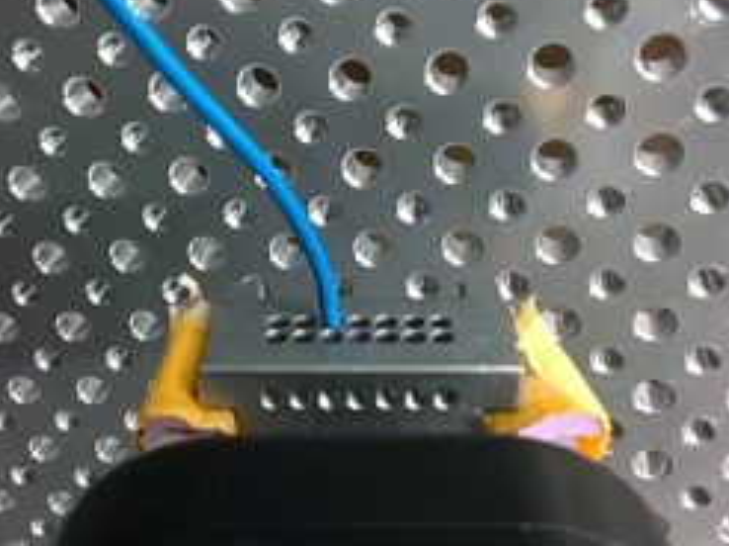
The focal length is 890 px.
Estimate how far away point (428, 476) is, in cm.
8.0
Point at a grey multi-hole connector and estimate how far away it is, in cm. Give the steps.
Location: (407, 372)
Endpoints: (199, 370), (519, 365)
Span in pixels = √((519 − 199)² + (370 − 365)²) = 320 px
Physical span ≈ 4.0 cm
Depth = focal length × physical span ÷ span in pixels = 890 × 4.0 ÷ 320 = 11.1 cm
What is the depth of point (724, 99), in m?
0.175
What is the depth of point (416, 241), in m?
0.198
